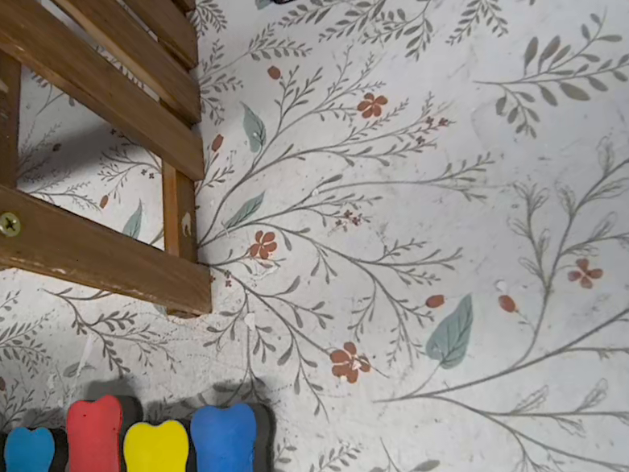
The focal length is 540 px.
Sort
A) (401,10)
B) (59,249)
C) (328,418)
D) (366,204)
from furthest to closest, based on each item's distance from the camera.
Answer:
(401,10) → (366,204) → (328,418) → (59,249)

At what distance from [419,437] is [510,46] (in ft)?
0.598

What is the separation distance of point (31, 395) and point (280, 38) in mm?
257

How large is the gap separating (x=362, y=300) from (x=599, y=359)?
4.11 inches

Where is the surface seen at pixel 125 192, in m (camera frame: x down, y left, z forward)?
(-0.025, 0.122, 0.338)

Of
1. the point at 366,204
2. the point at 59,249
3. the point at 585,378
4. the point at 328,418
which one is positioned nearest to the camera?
the point at 59,249

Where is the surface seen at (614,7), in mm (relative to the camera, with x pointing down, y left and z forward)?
(-98, -137, 270)

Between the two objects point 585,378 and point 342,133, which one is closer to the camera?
point 585,378

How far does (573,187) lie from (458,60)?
8.3 cm

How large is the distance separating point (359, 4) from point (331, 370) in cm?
19.0

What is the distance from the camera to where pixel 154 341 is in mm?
305

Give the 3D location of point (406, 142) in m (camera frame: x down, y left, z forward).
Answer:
(-0.044, -0.045, 0.287)

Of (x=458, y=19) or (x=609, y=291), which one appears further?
(x=458, y=19)

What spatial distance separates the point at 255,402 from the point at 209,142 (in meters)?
0.148

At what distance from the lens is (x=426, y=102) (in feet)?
0.945

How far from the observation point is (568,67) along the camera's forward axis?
10.62 inches

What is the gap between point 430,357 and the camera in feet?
0.841

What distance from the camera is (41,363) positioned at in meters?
0.327

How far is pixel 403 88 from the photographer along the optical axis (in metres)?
0.294

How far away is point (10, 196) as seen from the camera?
0.176m

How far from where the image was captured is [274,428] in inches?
10.65

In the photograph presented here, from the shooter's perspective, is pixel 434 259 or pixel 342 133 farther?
pixel 342 133

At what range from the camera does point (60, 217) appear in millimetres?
195
